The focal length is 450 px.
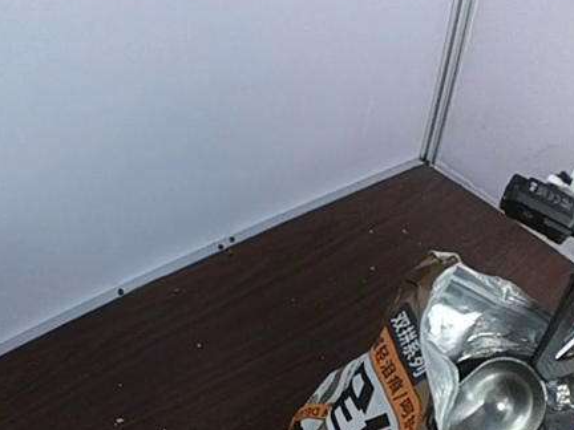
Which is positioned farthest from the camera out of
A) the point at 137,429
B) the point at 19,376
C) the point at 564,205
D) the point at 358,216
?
the point at 358,216

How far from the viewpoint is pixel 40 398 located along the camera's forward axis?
17.85 inches

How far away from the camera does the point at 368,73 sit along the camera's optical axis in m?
0.73

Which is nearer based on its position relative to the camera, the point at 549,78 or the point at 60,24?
the point at 60,24

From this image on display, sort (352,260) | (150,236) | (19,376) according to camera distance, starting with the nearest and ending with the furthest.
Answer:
1. (19,376)
2. (150,236)
3. (352,260)

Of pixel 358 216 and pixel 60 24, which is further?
pixel 358 216

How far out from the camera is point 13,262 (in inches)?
19.45

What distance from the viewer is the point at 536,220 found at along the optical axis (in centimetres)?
27.0

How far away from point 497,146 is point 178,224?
0.62 m

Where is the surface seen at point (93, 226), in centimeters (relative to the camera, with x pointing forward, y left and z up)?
(55.2, 25.4, -1.0)

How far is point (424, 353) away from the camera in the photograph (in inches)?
7.75

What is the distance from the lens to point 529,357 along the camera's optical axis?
0.819 ft

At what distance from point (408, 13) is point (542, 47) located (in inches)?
9.75

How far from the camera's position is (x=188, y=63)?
525mm

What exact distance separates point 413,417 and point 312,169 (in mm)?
597

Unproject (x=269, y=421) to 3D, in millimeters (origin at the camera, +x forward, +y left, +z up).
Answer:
(455, 21, -226)

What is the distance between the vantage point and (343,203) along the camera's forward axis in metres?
0.79

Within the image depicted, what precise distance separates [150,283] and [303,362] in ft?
0.82

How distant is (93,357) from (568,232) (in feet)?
1.73

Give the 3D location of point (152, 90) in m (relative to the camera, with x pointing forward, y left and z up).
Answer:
(0.514, 0.162, 0.152)

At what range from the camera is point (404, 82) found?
31.45 inches

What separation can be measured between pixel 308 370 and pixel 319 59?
0.45 metres

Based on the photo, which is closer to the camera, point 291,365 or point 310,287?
point 291,365
